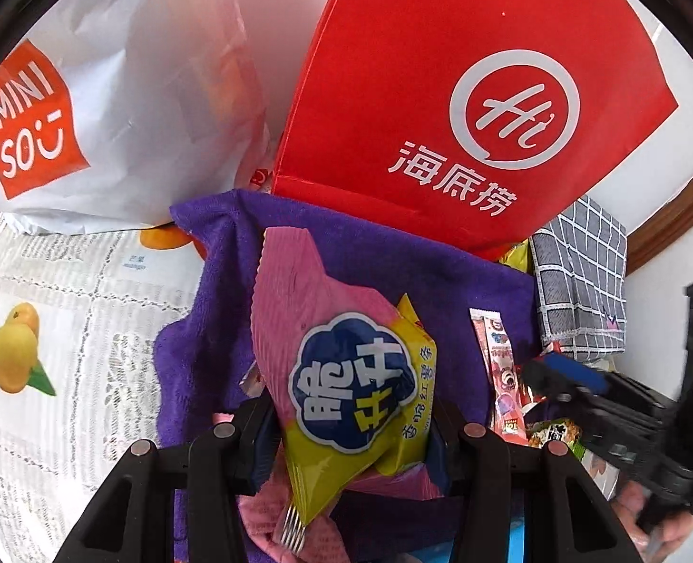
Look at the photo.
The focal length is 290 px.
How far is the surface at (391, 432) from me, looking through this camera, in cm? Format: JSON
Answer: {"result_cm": 7.5}
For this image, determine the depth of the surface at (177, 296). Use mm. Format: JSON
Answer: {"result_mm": 162}
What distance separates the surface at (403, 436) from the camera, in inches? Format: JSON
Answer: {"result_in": 2.9}
